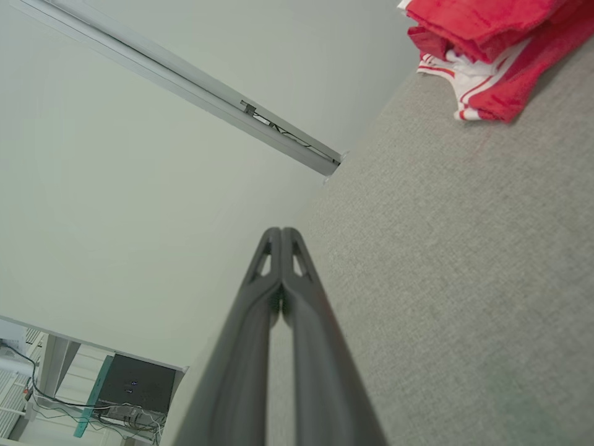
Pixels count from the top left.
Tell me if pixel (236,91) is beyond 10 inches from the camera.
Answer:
yes
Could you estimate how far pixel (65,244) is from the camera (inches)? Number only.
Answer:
31.9
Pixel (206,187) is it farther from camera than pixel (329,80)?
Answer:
yes
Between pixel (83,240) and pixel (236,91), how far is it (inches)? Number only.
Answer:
23.2
